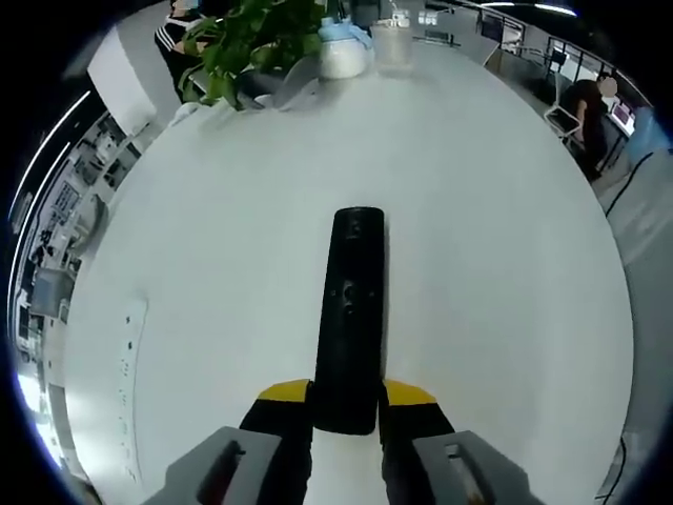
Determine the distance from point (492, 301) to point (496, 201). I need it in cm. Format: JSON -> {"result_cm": 10.4}
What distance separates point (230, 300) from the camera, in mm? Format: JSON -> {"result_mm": 169}
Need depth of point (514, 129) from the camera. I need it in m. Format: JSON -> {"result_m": 0.229}
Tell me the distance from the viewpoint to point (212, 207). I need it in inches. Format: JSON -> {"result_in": 8.6}
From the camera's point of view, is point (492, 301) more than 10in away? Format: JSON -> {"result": false}
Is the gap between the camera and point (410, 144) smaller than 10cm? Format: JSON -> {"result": false}
